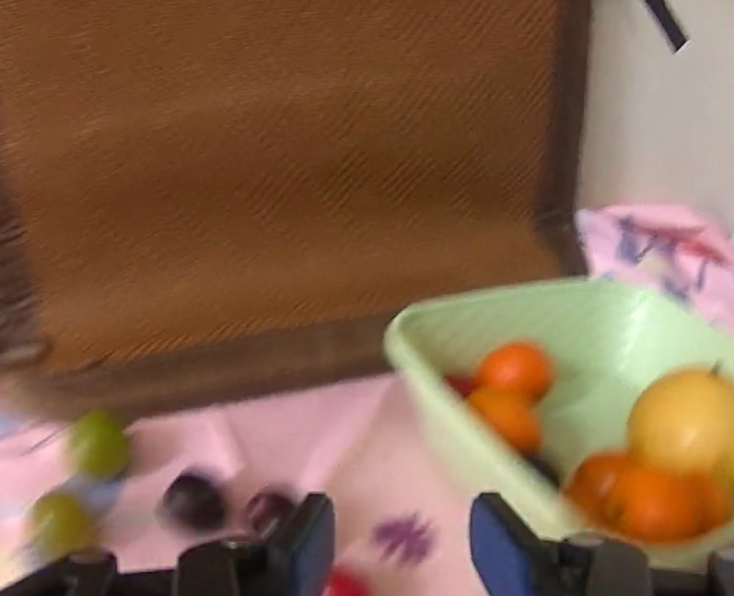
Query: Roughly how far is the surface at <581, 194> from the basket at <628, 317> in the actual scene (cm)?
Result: 16.3 cm
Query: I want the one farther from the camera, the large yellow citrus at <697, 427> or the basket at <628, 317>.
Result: The basket
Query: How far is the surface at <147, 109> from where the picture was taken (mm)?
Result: 334 mm
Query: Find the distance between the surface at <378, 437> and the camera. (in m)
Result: 0.310 m
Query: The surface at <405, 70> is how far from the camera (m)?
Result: 0.375 m
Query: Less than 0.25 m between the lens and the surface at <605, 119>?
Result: No
